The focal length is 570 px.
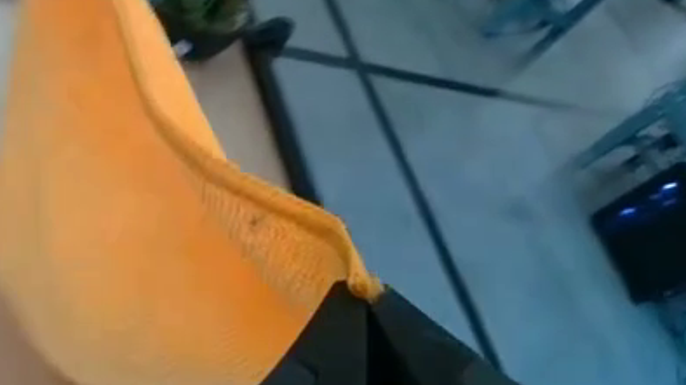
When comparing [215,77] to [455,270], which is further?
[455,270]

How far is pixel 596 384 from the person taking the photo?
7.037 ft

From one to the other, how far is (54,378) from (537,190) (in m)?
2.583

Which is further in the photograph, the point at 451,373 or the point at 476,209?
the point at 476,209

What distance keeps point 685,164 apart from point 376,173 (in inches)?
58.88

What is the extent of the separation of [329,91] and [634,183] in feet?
5.953

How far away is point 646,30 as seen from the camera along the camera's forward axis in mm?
4081

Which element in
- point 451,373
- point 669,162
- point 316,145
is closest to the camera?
point 451,373

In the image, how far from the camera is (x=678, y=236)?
2.596 meters

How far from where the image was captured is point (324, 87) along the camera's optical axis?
2174 mm

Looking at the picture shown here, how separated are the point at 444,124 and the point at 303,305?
2474 millimetres

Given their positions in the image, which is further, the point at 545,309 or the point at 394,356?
the point at 545,309

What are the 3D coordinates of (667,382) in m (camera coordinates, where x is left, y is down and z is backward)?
(-1.351, 0.795, -2.430)

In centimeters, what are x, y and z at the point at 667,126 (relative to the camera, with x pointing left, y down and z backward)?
(-153.8, -31.1, -283.8)

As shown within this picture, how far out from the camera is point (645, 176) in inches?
119.20

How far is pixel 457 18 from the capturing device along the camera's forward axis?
10.599ft

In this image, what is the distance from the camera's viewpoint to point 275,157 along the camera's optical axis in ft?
1.883

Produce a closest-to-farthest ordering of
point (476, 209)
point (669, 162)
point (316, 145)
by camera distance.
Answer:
1. point (316, 145)
2. point (476, 209)
3. point (669, 162)

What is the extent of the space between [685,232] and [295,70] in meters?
1.837

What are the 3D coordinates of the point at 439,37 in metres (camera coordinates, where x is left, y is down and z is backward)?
(-0.485, -0.789, -2.989)

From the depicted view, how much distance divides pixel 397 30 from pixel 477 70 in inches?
20.56

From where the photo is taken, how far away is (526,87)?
3.253 metres

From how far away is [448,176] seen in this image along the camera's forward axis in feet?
7.615
